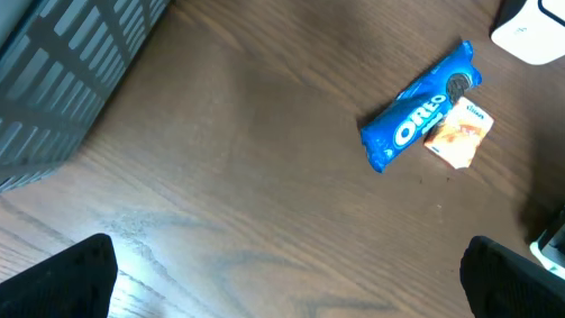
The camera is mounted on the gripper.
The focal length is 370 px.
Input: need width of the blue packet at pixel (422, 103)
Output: 2.1 inches.
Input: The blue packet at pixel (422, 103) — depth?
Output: 16.2 inches.
